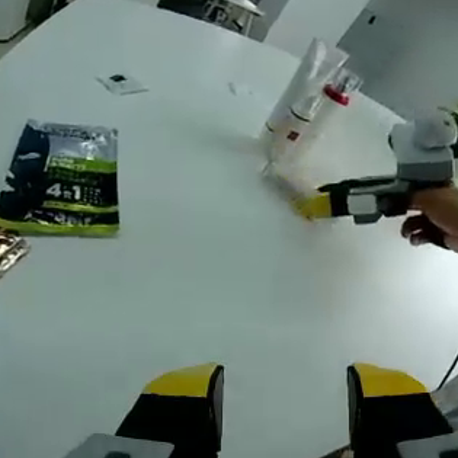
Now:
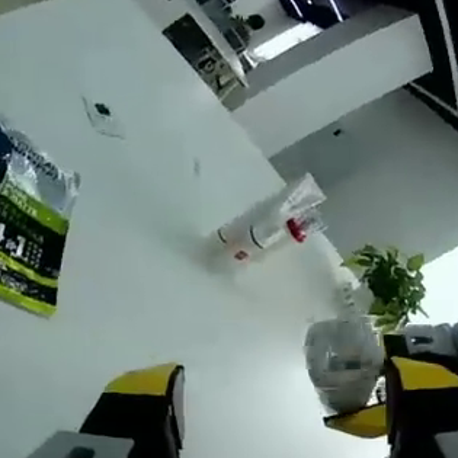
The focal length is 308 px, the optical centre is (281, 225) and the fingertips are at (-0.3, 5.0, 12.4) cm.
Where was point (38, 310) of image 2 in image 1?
[104, 232]
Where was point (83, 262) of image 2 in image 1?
[138, 188]
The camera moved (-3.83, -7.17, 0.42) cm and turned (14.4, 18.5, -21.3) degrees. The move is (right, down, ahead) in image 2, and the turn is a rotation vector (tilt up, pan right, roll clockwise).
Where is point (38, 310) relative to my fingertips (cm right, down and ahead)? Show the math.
Match in image 1: (104, 232)
Lens distortion: too large to triangulate
Depth by eye ≈ 16.1 cm
Right of the camera ≈ -17.1 cm
Down from the camera ≈ 6.0 cm
From the fingertips = (right, down, depth) - fingertips = (-17.1, 6.0, 16.1) - (-0.3, 5.0, 12.4) = (-16.8, 1.0, 3.7) cm
Between the fingers? no
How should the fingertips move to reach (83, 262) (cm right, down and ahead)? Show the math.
Match in image 1: (138, 188)
Lens distortion: too large to triangulate
Depth by eye ≈ 22.8 cm
Right of the camera ≈ -17.3 cm
Down from the camera ≈ 3.2 cm
From the fingertips = (right, down, depth) - fingertips = (-17.3, 3.2, 22.8) - (-0.3, 5.0, 12.4) = (-17.0, -1.8, 10.4) cm
Between the fingers? no
